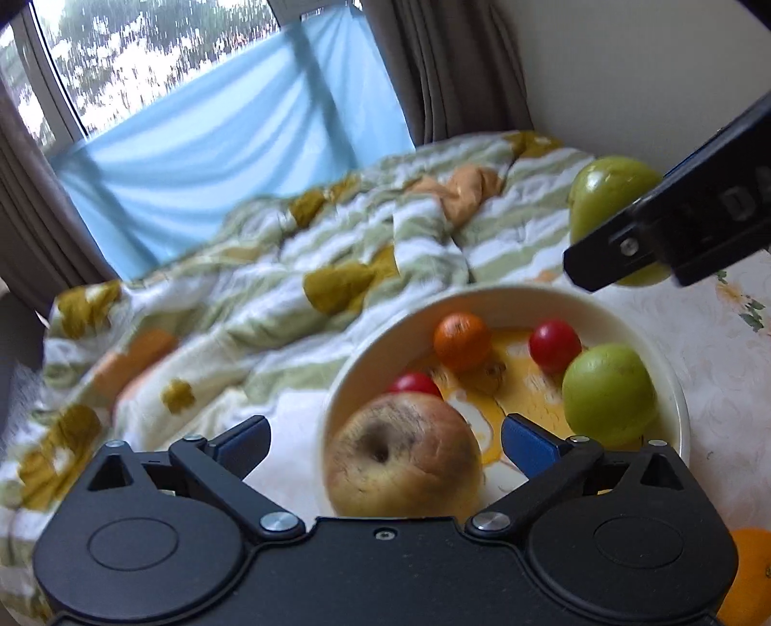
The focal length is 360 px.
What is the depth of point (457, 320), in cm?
21.2
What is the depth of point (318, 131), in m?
1.15
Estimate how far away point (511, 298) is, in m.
0.22
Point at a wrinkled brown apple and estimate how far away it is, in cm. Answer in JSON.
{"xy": [405, 455], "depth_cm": 13.1}
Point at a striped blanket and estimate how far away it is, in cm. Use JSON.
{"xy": [202, 344], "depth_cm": 58.7}
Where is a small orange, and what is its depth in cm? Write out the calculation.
Pixel: (461, 335)
Edge pixels: (441, 362), (482, 320)
Apparent span = √((482 - 441)² + (362 - 320)²) = 59 px
Real span ≈ 3.5 cm
Depth = focal length · real span / apparent span = 360 · 3.5 / 59 = 21.4 cm
